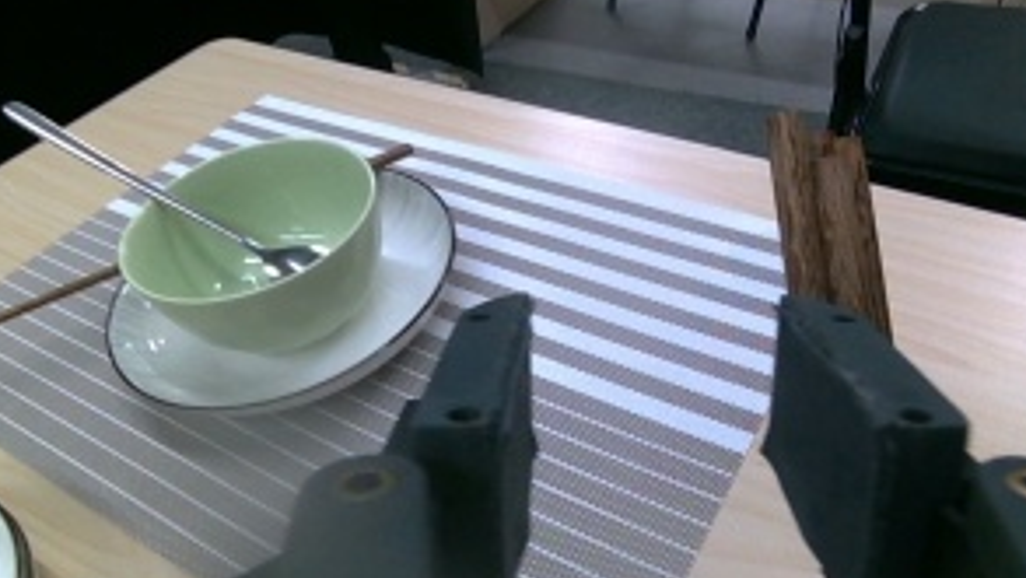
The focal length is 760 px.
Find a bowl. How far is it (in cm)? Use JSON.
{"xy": [285, 190], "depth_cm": 41.1}
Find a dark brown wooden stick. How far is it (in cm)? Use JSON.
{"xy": [814, 236], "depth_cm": 12.1}
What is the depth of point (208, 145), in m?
0.547
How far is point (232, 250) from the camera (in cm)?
40.6
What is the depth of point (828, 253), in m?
0.120
